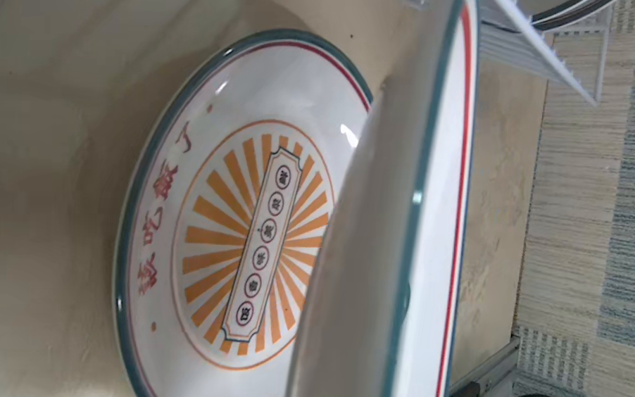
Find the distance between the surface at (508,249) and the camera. about 65.5 centimeters
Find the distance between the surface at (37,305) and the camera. about 16.8 centimeters
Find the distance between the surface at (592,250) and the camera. about 72.5 centimeters
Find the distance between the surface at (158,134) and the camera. about 17.1 centimeters
